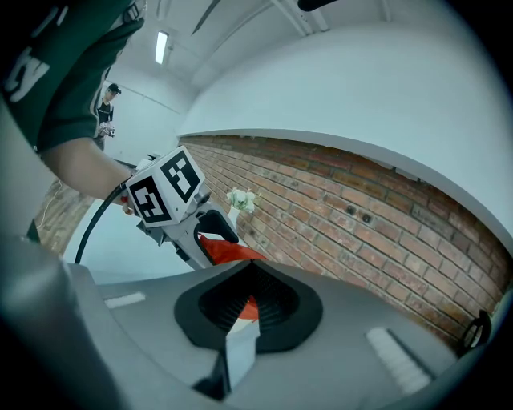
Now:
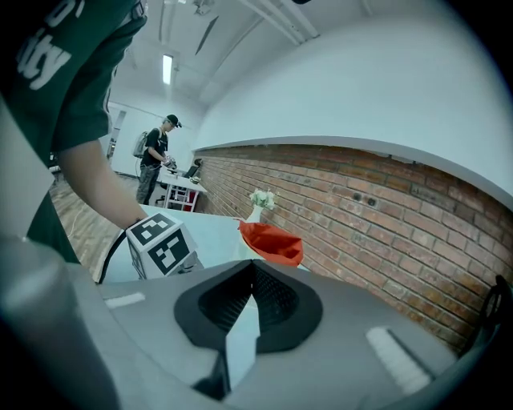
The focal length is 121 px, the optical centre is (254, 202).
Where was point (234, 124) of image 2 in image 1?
[221, 111]
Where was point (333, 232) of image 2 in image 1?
[318, 247]
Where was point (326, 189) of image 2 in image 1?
[316, 196]
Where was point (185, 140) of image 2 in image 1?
[171, 124]
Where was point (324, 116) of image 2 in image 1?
[324, 111]
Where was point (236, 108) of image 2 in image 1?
[227, 94]
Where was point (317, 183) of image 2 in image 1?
[306, 188]
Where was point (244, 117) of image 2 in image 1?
[234, 104]
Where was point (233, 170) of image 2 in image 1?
[215, 162]
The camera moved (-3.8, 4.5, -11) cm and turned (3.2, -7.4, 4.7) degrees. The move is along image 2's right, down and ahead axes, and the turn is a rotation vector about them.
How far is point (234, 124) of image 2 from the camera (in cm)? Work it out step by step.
In image 1: (221, 111)
Lens distortion: too large to triangulate
Estimated depth ≈ 133.9 cm
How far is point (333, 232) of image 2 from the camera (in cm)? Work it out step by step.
In image 1: (318, 247)
Lens distortion: too large to triangulate
Estimated depth ≈ 53.7 cm
